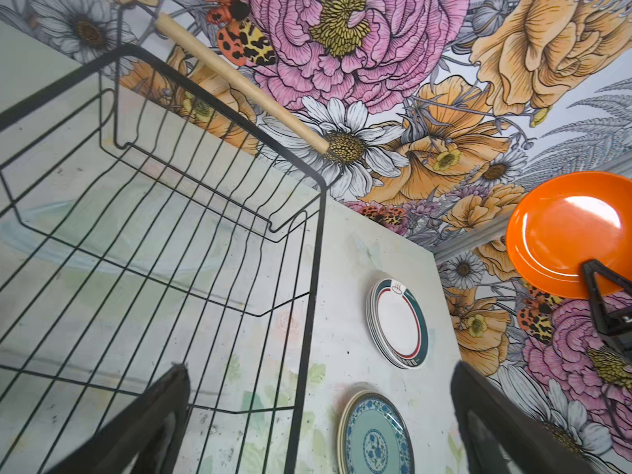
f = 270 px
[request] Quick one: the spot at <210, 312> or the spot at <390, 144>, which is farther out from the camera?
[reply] The spot at <390, 144>
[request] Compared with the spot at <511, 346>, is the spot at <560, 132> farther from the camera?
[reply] No
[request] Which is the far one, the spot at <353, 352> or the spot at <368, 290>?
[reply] The spot at <368, 290>
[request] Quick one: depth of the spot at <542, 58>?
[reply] 44.0 centimetres
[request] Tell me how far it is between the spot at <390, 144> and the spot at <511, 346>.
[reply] 60.9 centimetres
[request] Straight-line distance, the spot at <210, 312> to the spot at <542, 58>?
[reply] 67.0 centimetres
